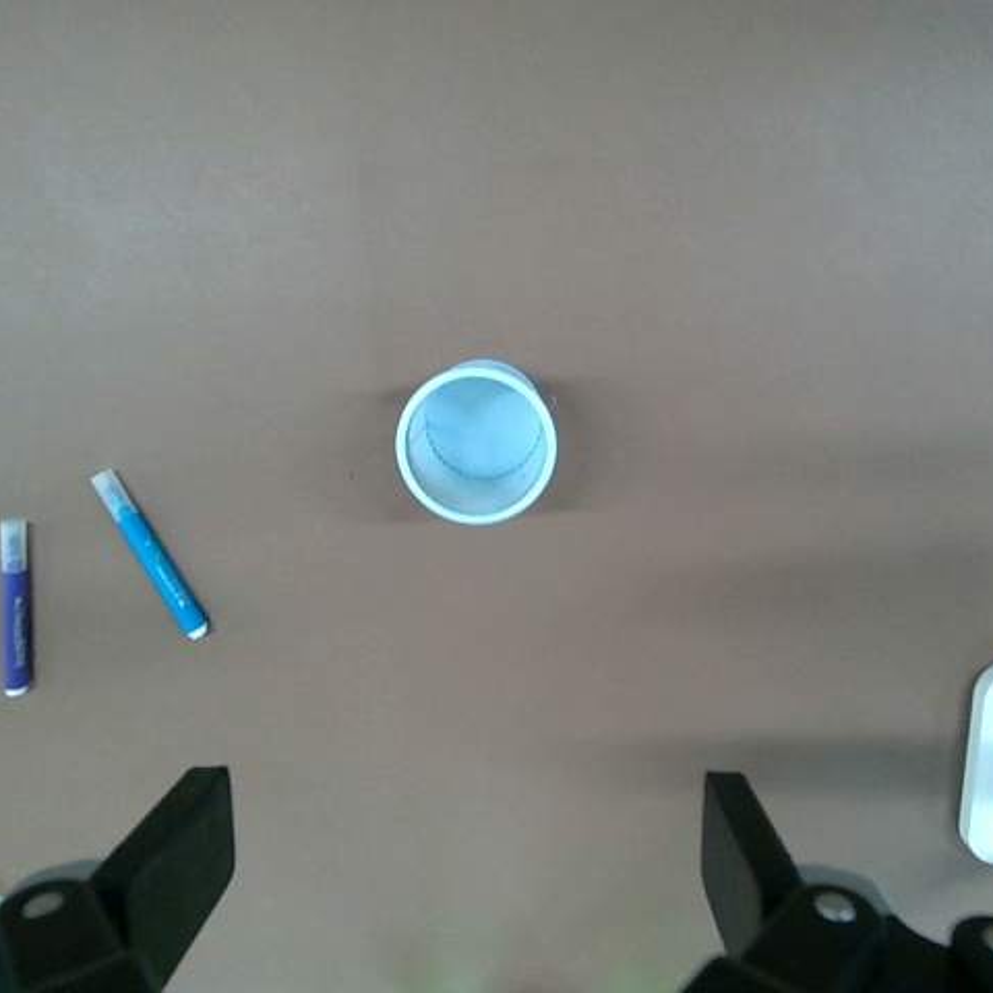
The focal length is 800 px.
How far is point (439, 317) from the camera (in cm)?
52.6
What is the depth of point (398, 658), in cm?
58.5
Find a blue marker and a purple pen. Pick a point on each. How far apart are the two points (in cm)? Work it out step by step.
Blue marker: at (145, 547), depth: about 55.6 cm
Purple pen: at (17, 621), depth: about 56.8 cm
Gap in the image plane: about 11.3 cm
Depth gap = 56.8 - 55.6 = 1.2 cm
Total distance = sqrt(gap in the image plane^2 + depth gap^2) = sqrt(11.3^2 + 1.2^2) = 11.4 cm
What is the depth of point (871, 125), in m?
0.498
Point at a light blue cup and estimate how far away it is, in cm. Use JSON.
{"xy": [476, 435], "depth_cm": 53.8}
